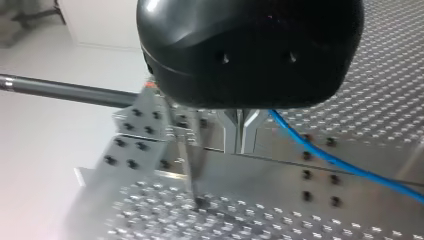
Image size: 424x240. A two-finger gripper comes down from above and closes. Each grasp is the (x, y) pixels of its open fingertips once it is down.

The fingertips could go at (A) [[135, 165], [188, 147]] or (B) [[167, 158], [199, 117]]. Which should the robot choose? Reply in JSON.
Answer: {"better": "B", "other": "misses"}

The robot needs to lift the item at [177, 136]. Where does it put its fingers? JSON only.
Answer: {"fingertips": [[165, 144], [187, 122]]}

